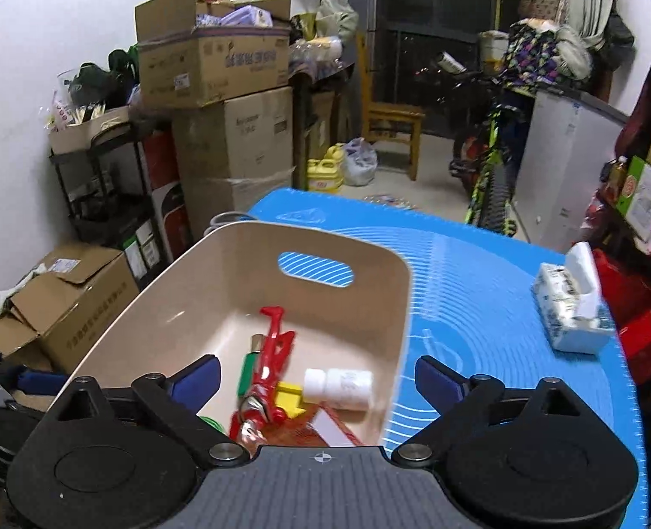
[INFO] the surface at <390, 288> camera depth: 30 cm
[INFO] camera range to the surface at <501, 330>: 37 cm
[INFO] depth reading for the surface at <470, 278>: 46 cm
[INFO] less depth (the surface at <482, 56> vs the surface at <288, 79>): The surface at <288, 79>
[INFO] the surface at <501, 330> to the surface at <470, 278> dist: 11 cm
